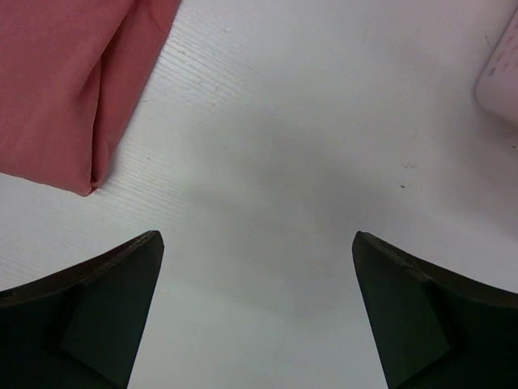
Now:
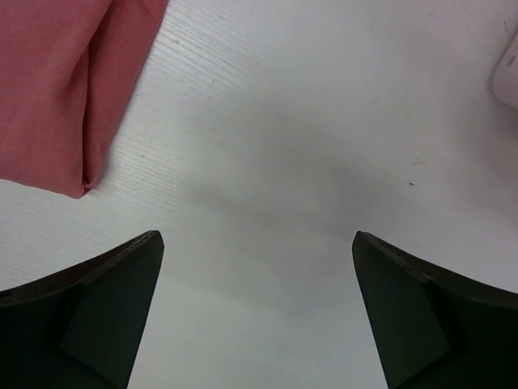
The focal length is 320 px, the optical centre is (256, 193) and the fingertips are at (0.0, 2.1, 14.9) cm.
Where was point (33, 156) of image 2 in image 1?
[46, 154]
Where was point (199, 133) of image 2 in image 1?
[202, 137]
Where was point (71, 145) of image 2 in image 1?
[82, 145]
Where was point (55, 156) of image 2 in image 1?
[67, 155]
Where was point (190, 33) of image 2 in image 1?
[195, 44]
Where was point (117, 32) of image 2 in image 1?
[128, 42]
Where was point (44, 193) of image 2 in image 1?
[54, 191]
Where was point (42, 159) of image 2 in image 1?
[55, 157]
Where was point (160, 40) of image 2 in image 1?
[167, 51]
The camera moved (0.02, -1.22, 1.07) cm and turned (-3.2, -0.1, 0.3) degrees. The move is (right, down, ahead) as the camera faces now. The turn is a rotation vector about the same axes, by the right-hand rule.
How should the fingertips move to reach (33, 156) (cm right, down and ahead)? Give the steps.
In image 1: (46, 154)
Lens distortion: small
Corrected for the turn = (46, 154) rotated by (3.2, 0.1, -0.3) degrees = (45, 137)
Shift in y = 137 - 156 = -19 px
Pixels from centre = 137 - 193 = -56 px
Depth = (focal length * move down - pixels from centre * move ahead) / shift = (320 * (-1.22) - (-56) * 1.07) / (-19) = (-390.4 - (-59.92)) / (-19) = -330.48 / (-19) = 17.4 cm
Right of the camera ≈ -12.3 cm
Down from the camera ≈ -2.0 cm
From the fingertips = (right, down, depth) - fingertips = (-12.3, -2.0, 17.4) - (0.0, 2.1, 14.9) = (-12.3, -4.1, 2.5) cm
If I closed now, would that point be between the fingertips? no
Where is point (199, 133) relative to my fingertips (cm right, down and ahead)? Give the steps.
In image 1: (202, 137)
Lens distortion: small
Corrected for the turn = (202, 137) rotated by (3.2, 0.1, -0.3) degrees = (202, 119)
Shift in y = 119 - 133 = -14 px
Pixels from centre = 119 - 193 = -74 px
Depth = (focal length * move down - pixels from centre * move ahead) / shift = (320 * (-1.22) - (-74) * 1.07) / (-14) = (-390.4 - (-79.18)) / (-14) = -311.22 / (-14) = 22.2 cm
Right of the camera = (x - centre x) * depth / focal length = (199 - 256) * 22.2 / 320 = -4.0 cm
Down from the camera = (y - centre y) * depth / focal length = (133 - 193) * 22.2 / 320 = -4.2 cm
From the fingertips = (right, down, depth) - fingertips = (-4.0, -4.2, 22.2) - (0.0, 2.1, 14.9) = (-4.0, -6.3, 7.3) cm
If I closed now, would that point be between the fingertips? no
